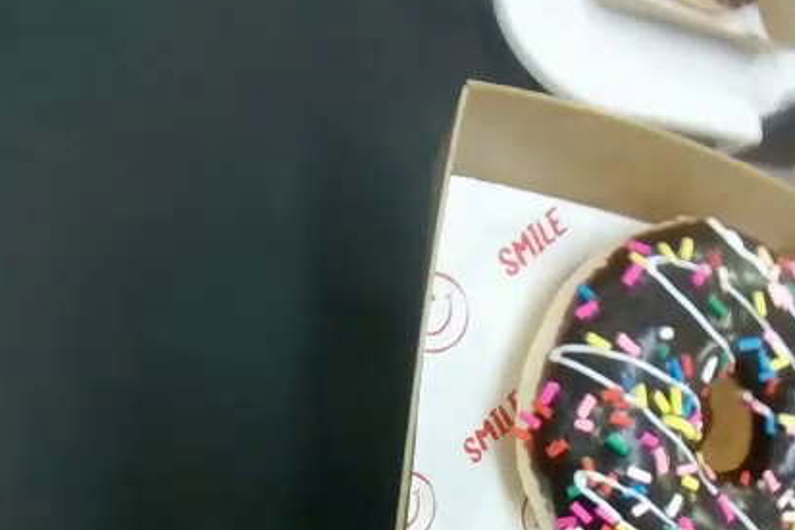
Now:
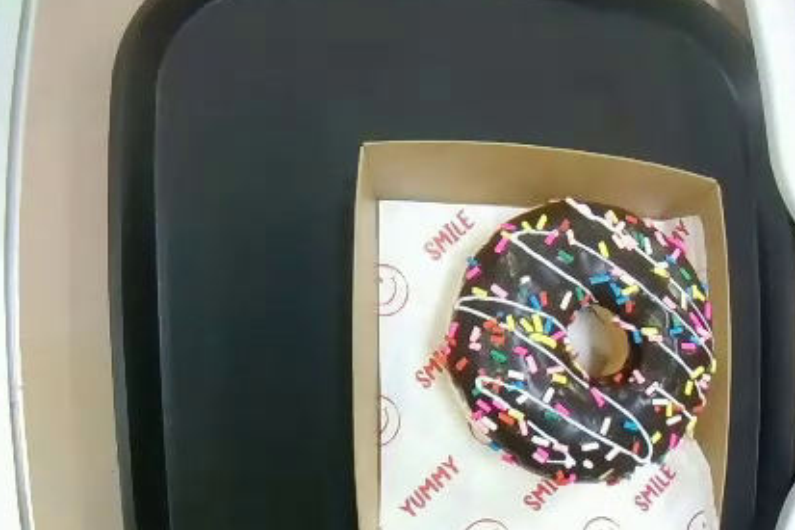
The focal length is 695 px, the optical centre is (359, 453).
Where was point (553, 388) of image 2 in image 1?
moved
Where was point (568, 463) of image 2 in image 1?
moved
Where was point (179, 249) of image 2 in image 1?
out of view
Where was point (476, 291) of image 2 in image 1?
moved
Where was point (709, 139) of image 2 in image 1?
[439, 10]
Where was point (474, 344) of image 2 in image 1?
moved
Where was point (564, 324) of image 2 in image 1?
moved
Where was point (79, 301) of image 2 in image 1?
out of view
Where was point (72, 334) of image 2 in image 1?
out of view
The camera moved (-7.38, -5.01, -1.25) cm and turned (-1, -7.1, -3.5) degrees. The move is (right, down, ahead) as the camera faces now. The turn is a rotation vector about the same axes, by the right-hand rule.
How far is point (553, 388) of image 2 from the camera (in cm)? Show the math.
Same point in image 1: it moved, so can't triangulate
Depth ≈ 21.3 cm
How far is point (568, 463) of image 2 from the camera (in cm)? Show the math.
Same point in image 1: it moved, so can't triangulate
Depth ≈ 21.9 cm
